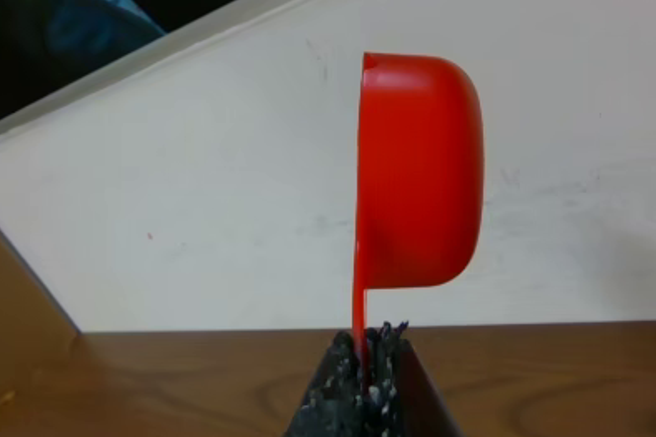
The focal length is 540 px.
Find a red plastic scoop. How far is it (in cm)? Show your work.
Position in the image: (421, 117)
Edges: (357, 205), (480, 210)
Size in the image = sqrt((480 - 357)**2 + (210 - 205)**2) = 123 px
Physical size ~ 2.4 cm
Distance from the camera = focal length * physical size / size in the image = 540 * 2.4 / 123 = 10.5 cm
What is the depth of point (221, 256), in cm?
67.7
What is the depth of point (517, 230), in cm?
47.7
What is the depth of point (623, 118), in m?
0.392
